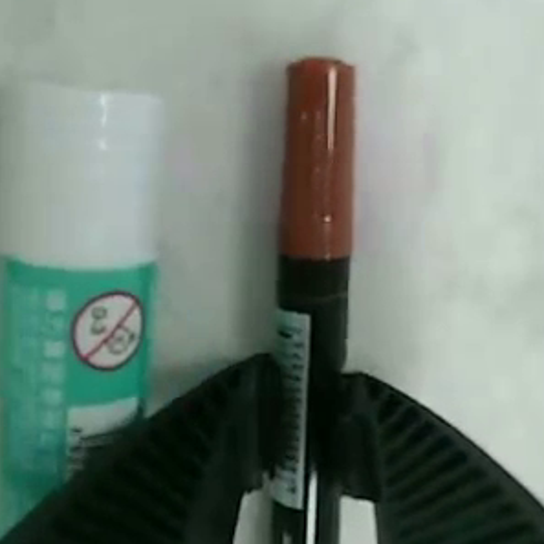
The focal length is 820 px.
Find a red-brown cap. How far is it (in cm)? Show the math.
Position in the image: (315, 215)
Edge pixels: (316, 259), (319, 59)
Size in pixels = √((319 − 316)² + (259 − 59)²) = 200 px
Actual size ≈ 2.8 cm
Distance = focal length × actual size ÷ size in pixels = 820 × 2.8 ÷ 200 = 11.5 cm
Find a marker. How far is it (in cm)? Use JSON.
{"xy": [321, 112], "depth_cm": 11.6}
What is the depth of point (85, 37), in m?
0.115
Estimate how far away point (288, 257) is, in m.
0.121
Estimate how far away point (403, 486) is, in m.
0.101
